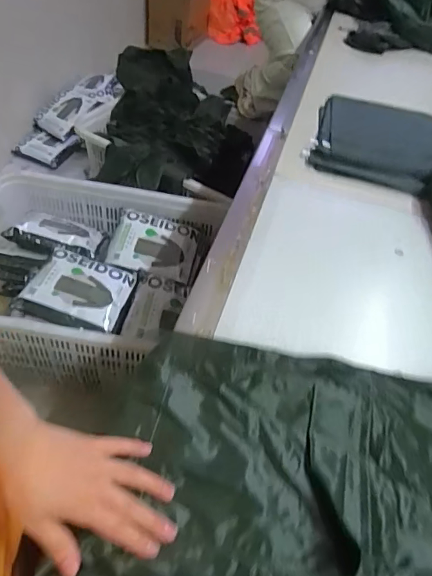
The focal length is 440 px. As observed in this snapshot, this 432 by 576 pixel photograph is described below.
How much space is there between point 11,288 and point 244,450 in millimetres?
1139

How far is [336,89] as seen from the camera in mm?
1110

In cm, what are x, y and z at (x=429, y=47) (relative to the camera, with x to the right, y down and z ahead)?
(66.5, -75.1, 136.0)

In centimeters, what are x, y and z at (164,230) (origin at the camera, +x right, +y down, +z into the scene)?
(-16.2, -18.1, 137.2)

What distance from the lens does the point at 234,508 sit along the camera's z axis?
0.42m

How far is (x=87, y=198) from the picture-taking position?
4.614 ft

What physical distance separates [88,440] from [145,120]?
4.638 ft

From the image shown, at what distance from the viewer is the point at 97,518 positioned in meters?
0.38

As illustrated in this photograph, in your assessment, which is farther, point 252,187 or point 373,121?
point 373,121

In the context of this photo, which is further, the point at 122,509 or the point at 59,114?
the point at 59,114

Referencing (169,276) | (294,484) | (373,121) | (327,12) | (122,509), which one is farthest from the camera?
(327,12)

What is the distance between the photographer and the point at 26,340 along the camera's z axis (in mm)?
1109

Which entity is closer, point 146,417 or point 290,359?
point 146,417

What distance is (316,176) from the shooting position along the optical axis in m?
0.85

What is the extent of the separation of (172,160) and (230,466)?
1.27 meters

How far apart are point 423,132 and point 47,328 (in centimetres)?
93.3

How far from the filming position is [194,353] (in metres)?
0.53

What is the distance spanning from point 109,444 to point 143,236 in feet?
3.24

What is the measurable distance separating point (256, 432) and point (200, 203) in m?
1.04

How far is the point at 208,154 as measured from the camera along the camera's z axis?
1.62m

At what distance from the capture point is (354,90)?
3.735 ft

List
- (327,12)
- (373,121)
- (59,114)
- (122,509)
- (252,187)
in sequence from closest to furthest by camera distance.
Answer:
(122,509) < (252,187) < (373,121) < (327,12) < (59,114)

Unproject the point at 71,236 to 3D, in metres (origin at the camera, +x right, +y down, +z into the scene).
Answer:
(-0.436, -0.155, 1.318)
